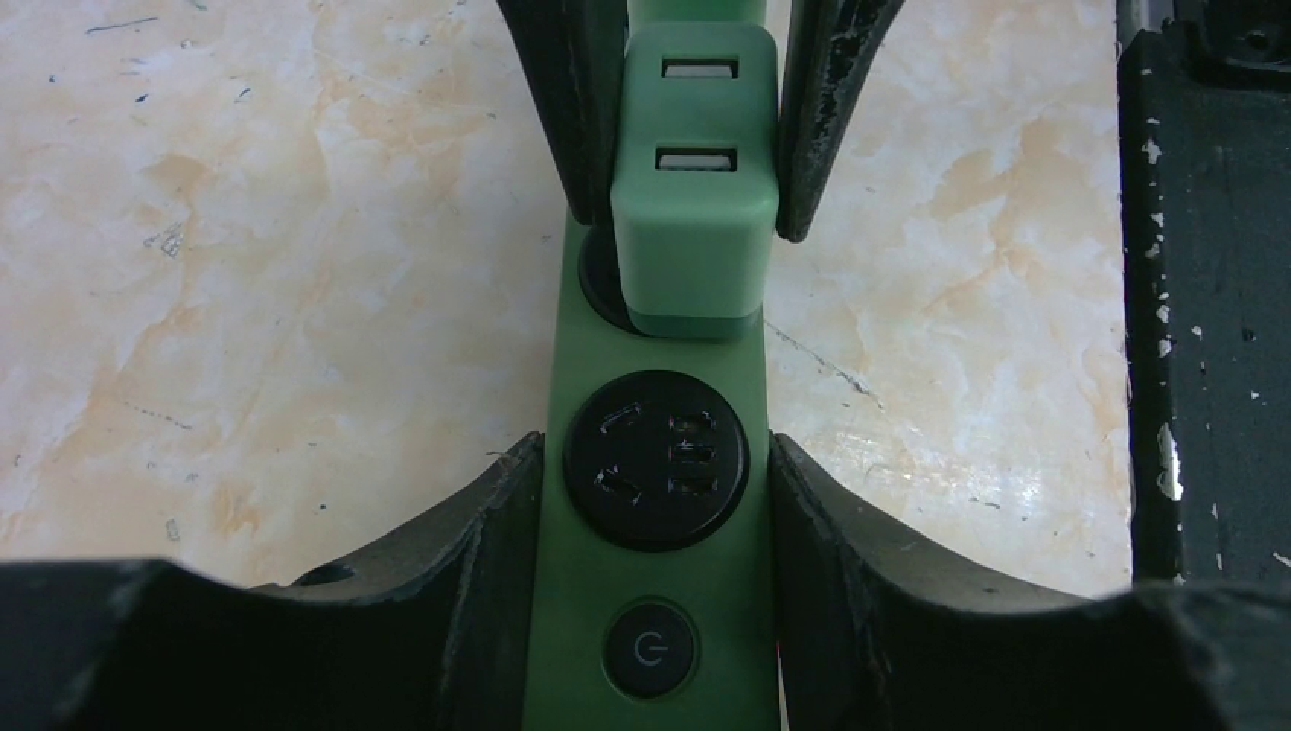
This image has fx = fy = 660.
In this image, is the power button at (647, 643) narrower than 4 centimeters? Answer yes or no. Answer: Yes
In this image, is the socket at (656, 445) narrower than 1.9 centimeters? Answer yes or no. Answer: No
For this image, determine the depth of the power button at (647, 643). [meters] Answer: About 0.115 meters from the camera.
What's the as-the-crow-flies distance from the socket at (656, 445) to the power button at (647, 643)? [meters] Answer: It's about 0.036 meters.
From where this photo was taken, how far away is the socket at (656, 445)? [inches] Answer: It's about 5.0 inches away.
